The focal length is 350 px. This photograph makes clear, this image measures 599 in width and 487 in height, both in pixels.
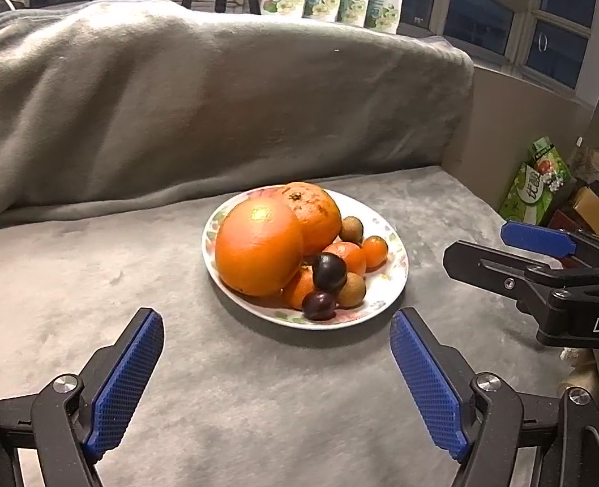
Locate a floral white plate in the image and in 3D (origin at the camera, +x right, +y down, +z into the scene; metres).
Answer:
(389, 276), at (0.077, 0.029, 0.290)

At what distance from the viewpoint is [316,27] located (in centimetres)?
32.4

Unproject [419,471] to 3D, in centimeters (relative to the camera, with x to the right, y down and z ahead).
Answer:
(8.0, 14.9, 18.1)

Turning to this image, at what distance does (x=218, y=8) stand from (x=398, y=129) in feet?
1.032

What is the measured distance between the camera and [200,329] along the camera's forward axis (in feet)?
0.812

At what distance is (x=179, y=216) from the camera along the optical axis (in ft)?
1.123

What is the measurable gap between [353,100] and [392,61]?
7.5 cm

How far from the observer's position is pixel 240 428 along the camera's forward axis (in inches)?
7.66

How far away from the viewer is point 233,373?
225 mm

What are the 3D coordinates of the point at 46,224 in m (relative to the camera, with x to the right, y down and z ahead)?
(-0.263, -0.015, 0.292)

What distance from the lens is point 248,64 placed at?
1.011 feet

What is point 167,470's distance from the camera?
0.533 feet

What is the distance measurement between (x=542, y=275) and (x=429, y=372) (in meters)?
0.073

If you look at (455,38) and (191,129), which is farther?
(455,38)

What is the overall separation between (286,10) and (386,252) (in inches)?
16.02

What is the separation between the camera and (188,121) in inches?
12.37

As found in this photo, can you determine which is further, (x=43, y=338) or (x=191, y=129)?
(x=191, y=129)

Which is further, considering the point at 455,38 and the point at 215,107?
the point at 455,38
